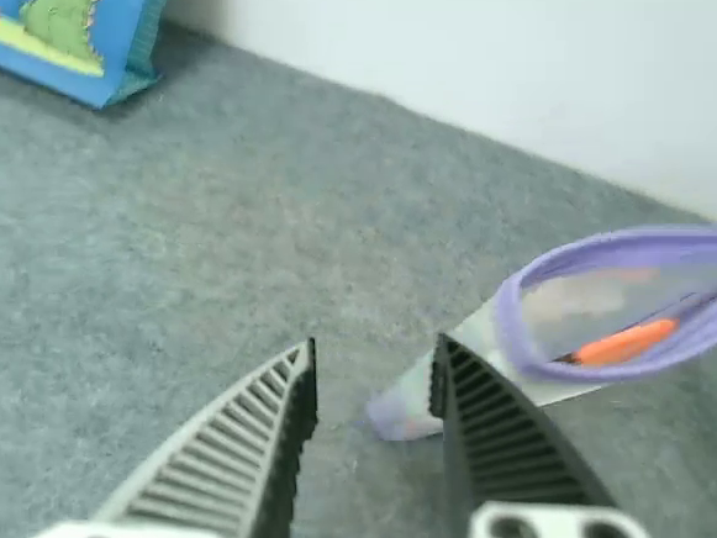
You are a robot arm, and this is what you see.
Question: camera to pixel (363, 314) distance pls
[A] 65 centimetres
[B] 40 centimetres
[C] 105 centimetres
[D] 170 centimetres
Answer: B

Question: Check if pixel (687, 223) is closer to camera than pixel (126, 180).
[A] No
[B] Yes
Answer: A

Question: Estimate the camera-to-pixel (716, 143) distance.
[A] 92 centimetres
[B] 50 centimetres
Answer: B

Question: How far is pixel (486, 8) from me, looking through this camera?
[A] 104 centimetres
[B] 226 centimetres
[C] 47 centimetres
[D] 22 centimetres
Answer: C

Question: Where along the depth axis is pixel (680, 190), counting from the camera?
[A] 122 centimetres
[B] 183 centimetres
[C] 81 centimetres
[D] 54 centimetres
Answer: D

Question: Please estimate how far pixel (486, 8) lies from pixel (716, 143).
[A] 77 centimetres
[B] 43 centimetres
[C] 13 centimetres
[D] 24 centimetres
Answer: D

